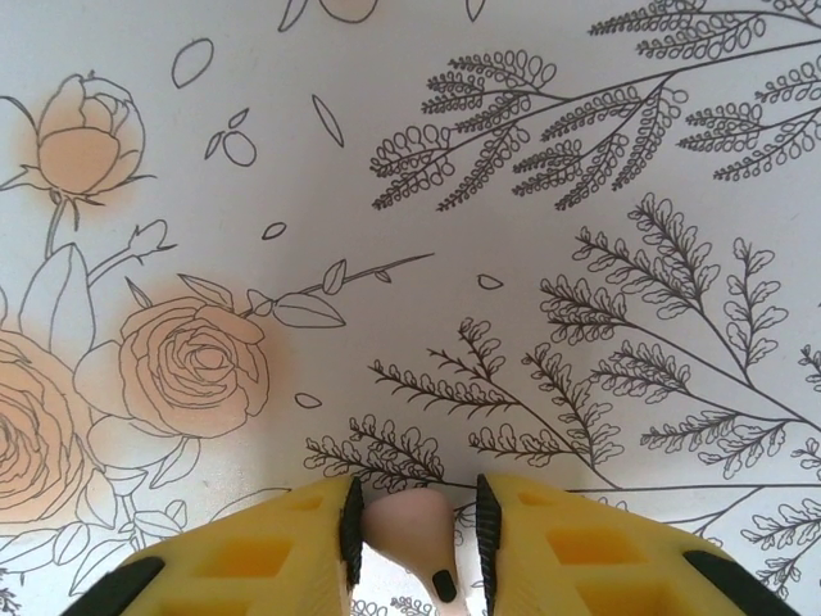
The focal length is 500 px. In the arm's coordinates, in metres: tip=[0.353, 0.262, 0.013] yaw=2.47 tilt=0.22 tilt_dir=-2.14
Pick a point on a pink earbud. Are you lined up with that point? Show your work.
Pink earbud: pixel (406, 519)
Spot straight below the gripper: (420, 498)
Offset right in the picture ~ -0.002 m
Offset up in the picture ~ -0.002 m
Picture right, in the arm's axes = (cos(yaw), sin(yaw)) = (cos(2.47), sin(2.47)) = (-0.783, 0.622)
Picture up, in the arm's axes = (-sin(yaw), cos(yaw)) = (-0.622, -0.783)
Move = offset right * picture right + offset up * picture up = -0.002 * (-0.783, 0.622) + (-0.002) * (-0.622, -0.783) = (0.003, 0.000) m
Target = tip + move = (0.353, 0.262) + (0.003, 0.000) = (0.356, 0.262) m
Distance to move = sqrt(0.003**2 + 0.000**2) = 0.003 m
Lined up (within 0.02 m)? 0.003 < 0.02, so yes
